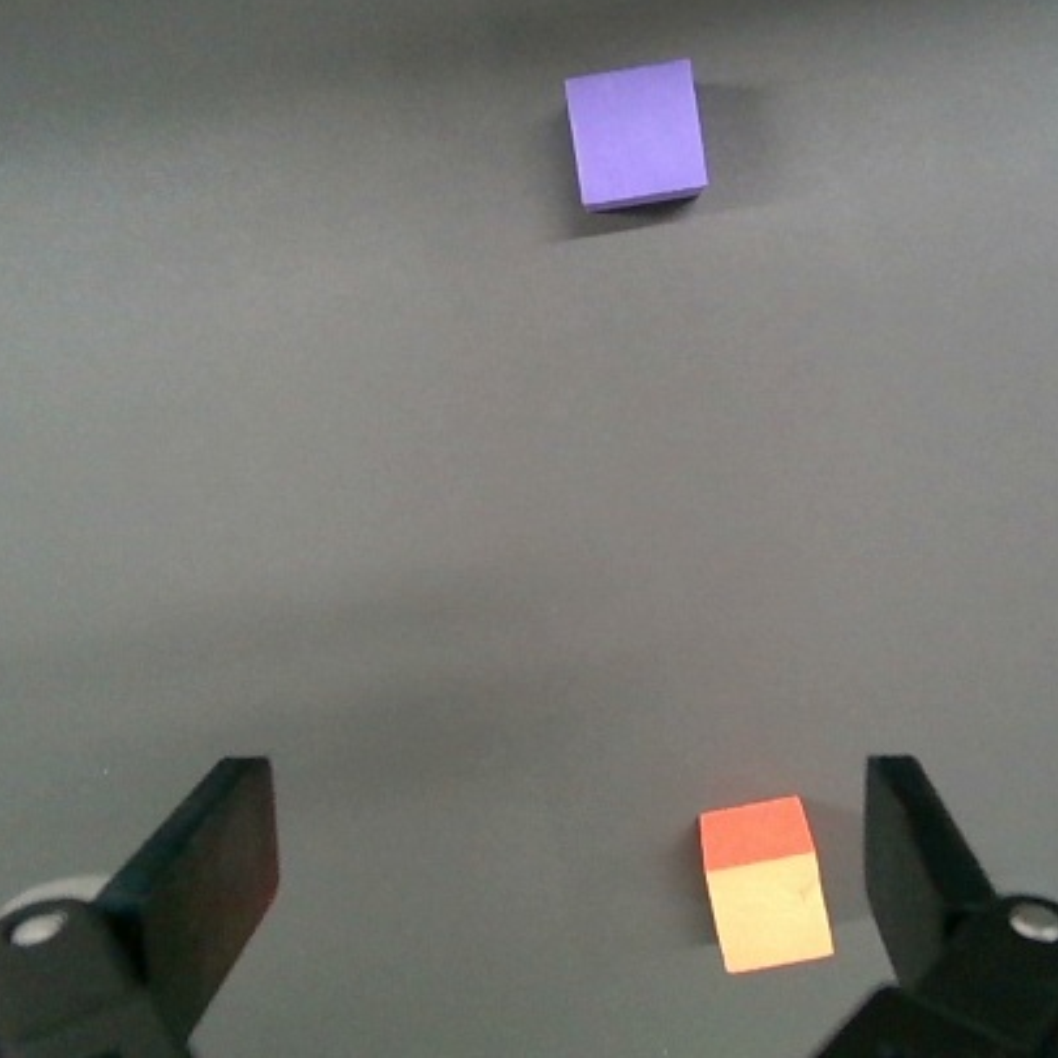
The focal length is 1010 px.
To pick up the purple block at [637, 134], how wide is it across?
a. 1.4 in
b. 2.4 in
b
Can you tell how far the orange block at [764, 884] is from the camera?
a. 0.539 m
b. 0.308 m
a
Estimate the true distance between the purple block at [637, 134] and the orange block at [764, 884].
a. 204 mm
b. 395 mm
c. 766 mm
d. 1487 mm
b
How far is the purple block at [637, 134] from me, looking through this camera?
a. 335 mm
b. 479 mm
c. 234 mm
b
